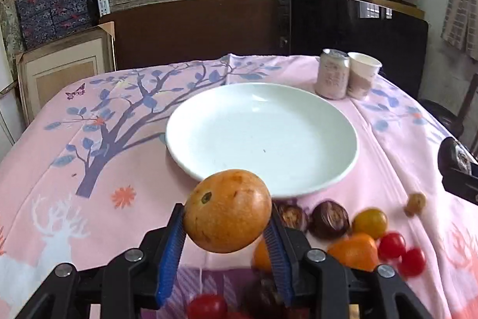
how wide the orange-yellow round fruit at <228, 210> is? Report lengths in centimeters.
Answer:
4.2 centimeters
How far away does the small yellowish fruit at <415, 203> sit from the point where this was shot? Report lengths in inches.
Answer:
8.1 inches
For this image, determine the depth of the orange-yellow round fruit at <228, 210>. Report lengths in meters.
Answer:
0.095 meters
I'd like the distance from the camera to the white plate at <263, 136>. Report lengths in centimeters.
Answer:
33.2 centimeters
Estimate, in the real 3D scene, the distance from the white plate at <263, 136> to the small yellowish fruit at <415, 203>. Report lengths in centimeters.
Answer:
22.4 centimeters
